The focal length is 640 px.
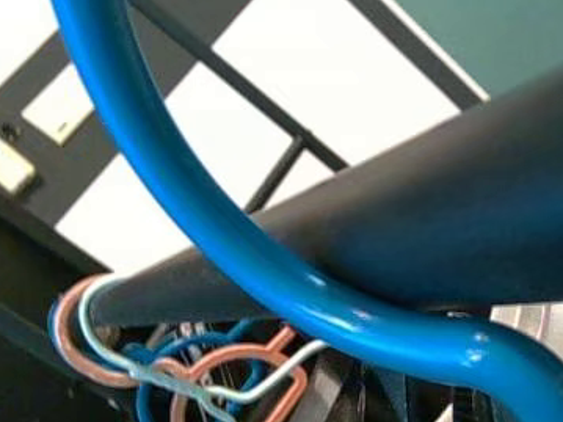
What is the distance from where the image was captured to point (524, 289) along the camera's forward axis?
2.92 inches

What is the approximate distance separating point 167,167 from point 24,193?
114.7cm

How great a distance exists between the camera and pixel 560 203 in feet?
0.217

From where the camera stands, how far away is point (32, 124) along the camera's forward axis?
44.81 inches

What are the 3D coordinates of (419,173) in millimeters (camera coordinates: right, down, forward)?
(17, -5, 78)

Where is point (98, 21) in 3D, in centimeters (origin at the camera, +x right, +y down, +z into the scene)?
(-1.8, -1.9, 6.7)

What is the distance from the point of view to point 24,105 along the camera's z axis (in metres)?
1.140

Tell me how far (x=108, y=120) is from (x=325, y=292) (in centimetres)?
2.9

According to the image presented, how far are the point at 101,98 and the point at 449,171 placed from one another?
4.0cm

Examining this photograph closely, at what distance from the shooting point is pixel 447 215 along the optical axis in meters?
0.074

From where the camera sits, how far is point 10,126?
113.6 centimetres

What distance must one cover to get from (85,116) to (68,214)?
172mm

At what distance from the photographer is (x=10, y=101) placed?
3.723 feet

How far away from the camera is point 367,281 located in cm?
7.4

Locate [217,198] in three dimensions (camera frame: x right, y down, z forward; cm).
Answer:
(-0.7, -0.1, 6.9)

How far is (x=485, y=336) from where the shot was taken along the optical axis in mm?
61
